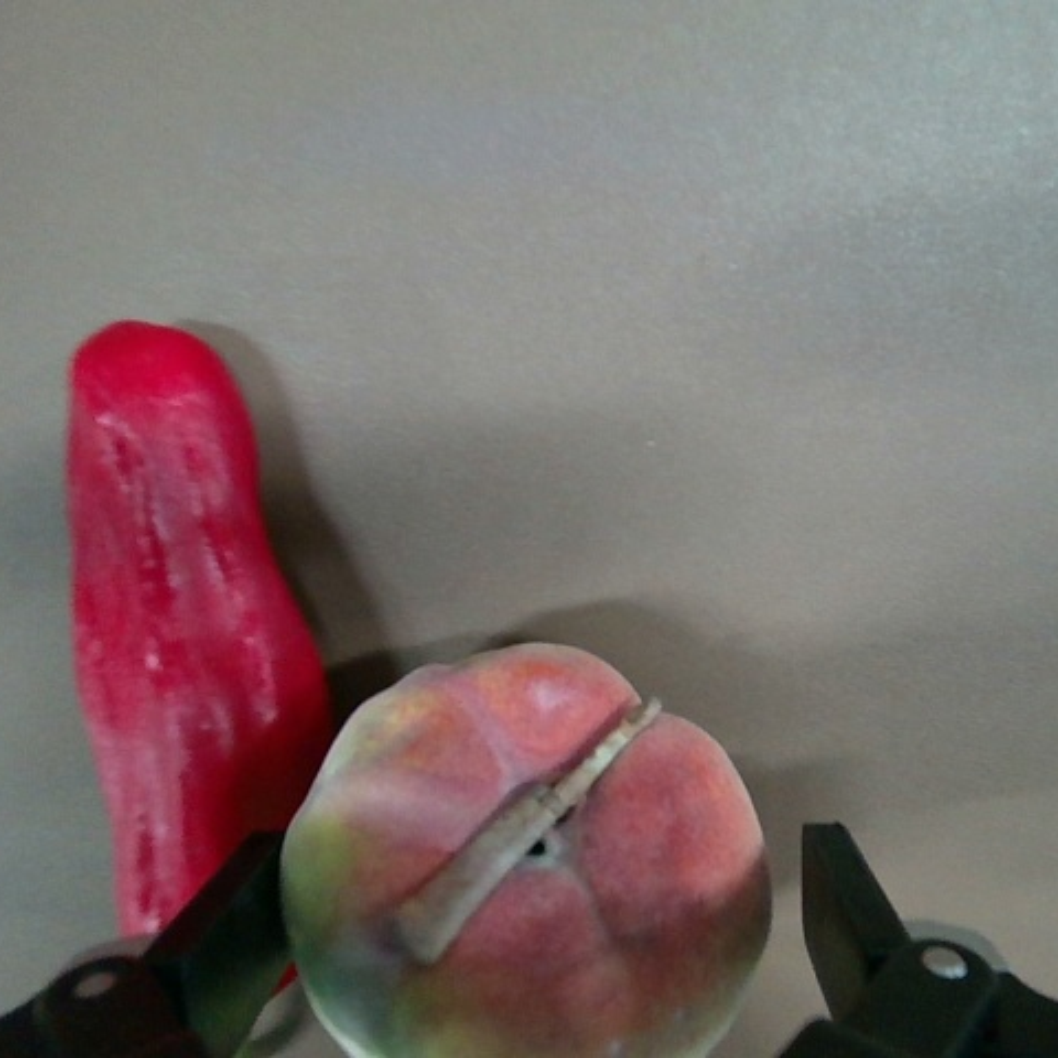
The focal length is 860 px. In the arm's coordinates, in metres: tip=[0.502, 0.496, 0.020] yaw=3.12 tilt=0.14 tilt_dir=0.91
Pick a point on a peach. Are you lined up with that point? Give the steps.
Peach: at (523, 860)
Going straight down, the gripper lands at: (553, 842)
Offset right in the picture ≈ 0.001 m
Offset up in the picture ≈ 0.021 m, ignoring height (the point only appears below the landing spot because of the viewpoint)
Picture right, in the arm's axes = (cos(yaw), sin(yaw)) = (cos(3.12), sin(3.12)) = (-1.000, 0.022)
Picture up, in the arm's axes = (-sin(yaw), cos(yaw)) = (-0.022, -1.000)
Move = offset right · picture right + offset up · picture up = 0.001 · (-1.000, 0.022) + 0.021 · (-0.022, -1.000) = (-0.001, -0.021) m
New position = tip + move = (0.502, 0.496) + (-0.001, -0.021) = (0.501, 0.475) m
Length of the move = √((-0.001)² + (-0.021)²) = 0.021 m
Lined up (within 0.02 m)? 0.021 ≥ 0.02, so no
